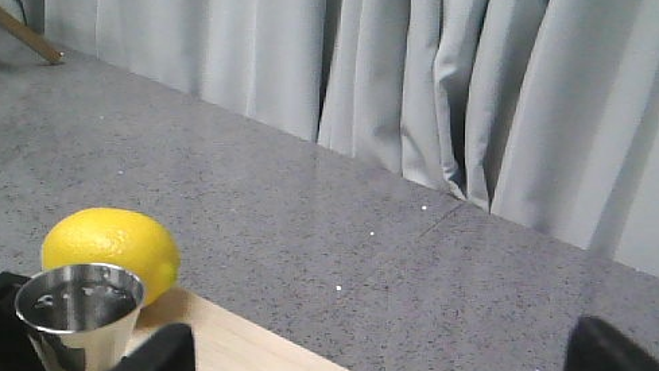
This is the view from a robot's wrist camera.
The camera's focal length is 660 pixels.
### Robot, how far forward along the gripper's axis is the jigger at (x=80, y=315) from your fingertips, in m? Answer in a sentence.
Along the gripper's pointing direction, the jigger at (x=80, y=315) lies ahead of the fingertips by 0.143 m.

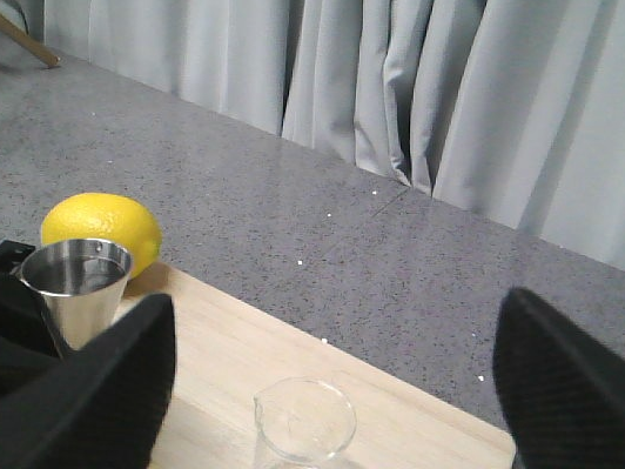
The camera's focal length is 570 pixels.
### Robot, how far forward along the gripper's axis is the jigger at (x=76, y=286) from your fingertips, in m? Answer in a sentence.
Along the gripper's pointing direction, the jigger at (x=76, y=286) lies ahead of the fingertips by 0.143 m.

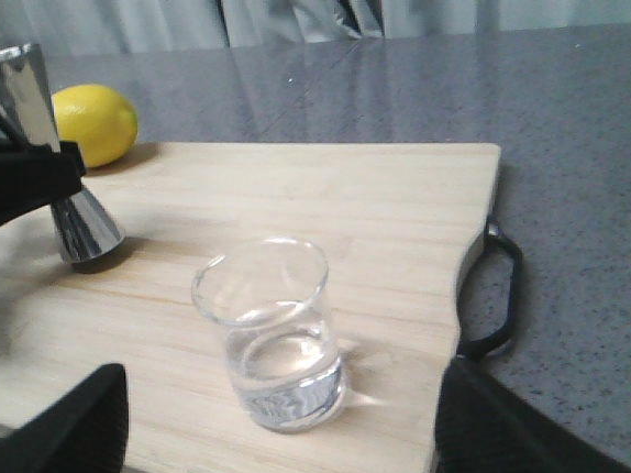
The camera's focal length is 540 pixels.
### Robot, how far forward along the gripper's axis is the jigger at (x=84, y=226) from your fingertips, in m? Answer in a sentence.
Along the gripper's pointing direction, the jigger at (x=84, y=226) lies ahead of the fingertips by 0.202 m.

